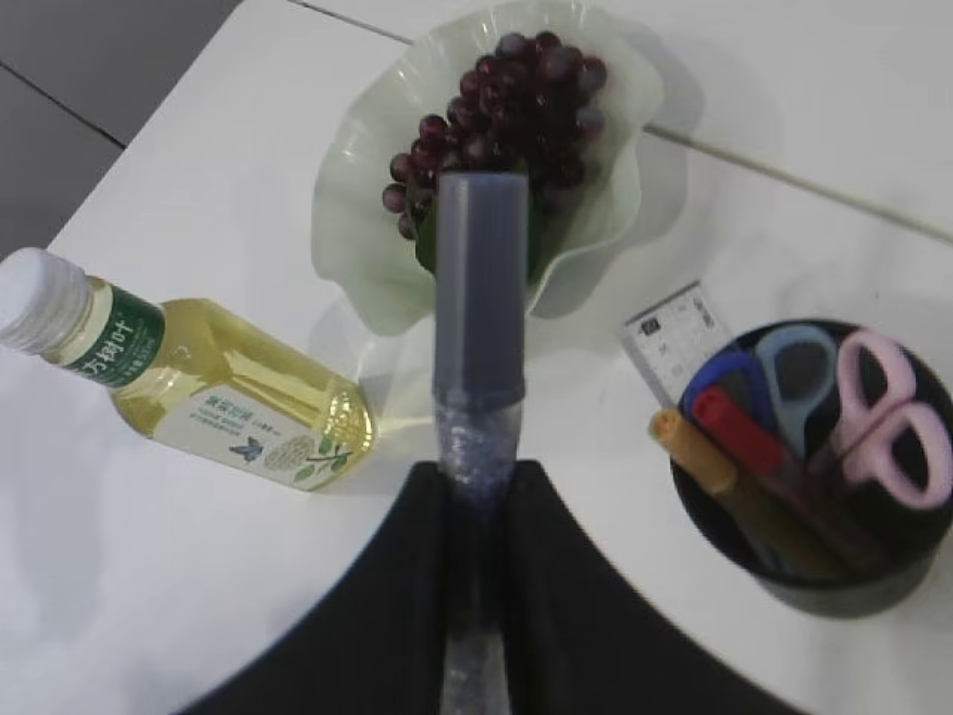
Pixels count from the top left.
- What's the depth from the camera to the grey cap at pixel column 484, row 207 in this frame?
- Maybe 0.10 m.
